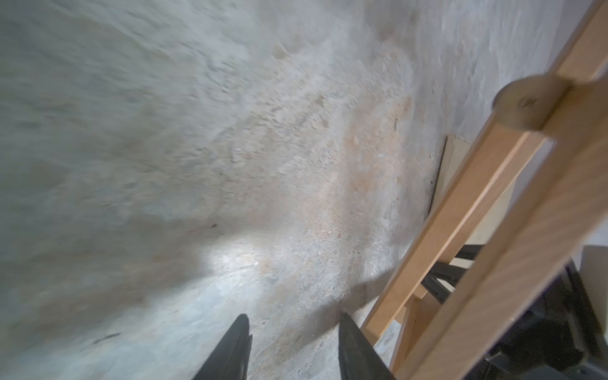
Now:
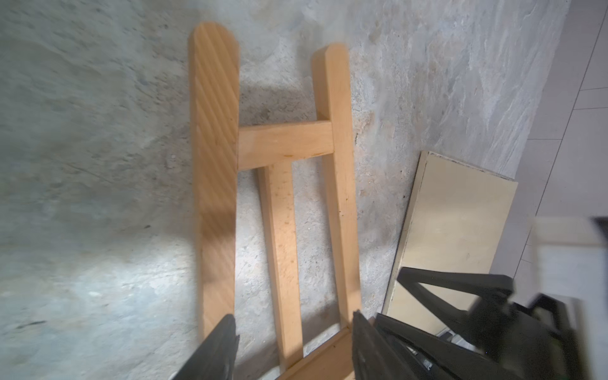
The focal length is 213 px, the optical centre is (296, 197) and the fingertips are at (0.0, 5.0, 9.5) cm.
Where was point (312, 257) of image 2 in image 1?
[355, 247]
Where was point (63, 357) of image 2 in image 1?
[136, 368]
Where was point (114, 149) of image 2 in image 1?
[184, 143]
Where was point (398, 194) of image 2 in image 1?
[426, 179]
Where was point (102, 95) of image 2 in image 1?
[172, 83]
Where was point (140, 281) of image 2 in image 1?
[207, 284]
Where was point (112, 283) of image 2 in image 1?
[182, 288]
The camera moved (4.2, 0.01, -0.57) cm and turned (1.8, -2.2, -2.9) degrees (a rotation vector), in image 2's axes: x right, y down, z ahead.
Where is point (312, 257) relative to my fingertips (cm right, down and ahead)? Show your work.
Same point in image 1: (355, 247)
Lens distortion: small
Without the rotation = (355, 247) rotated by (-1.8, 2.2, 2.9) degrees = (362, 258)
Shift in x = 362 - 312 = 50 px
Pixels from centre = 362 - 296 = 66 px
Depth = (focal length × move right - pixels from centre × move ahead) / shift = (213 × 4.2 - 66 × (-0.57)) / 50 = (894.6 - (-37.62)) / 50 = 932.22 / 50 = 18.6 cm
Right of the camera ≈ 1.4 cm
Down from the camera ≈ 4.9 cm
From the fingertips = (right, down, depth) - fingertips = (1.4, 4.9, 18.6) - (0.0, 5.0, 9.5) = (1.4, -0.1, 9.1) cm
Would closing now pinch that exact spot? no
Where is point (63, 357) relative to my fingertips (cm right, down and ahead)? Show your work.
Same point in image 1: (136, 368)
Lens distortion: small
Without the rotation = (136, 368) rotated by (-1.8, 2.2, 2.9) degrees = (136, 366)
Shift in x = 136 - 63 = 73 px
Pixels from centre = 136 - 296 = -160 px
Depth = (focal length × move right - pixels from centre × move ahead) / shift = (213 × 4.2 - (-160) × (-0.57)) / 73 = (894.6 - 91.2) / 73 = 803.4 / 73 = 11.0 cm
Right of the camera ≈ -12.2 cm
Down from the camera ≈ 7.8 cm
From the fingertips = (right, down, depth) - fingertips = (-12.2, 7.8, 11.0) - (0.0, 5.0, 9.5) = (-12.2, 2.8, 1.5) cm
Would closing now pinch that exact spot? no
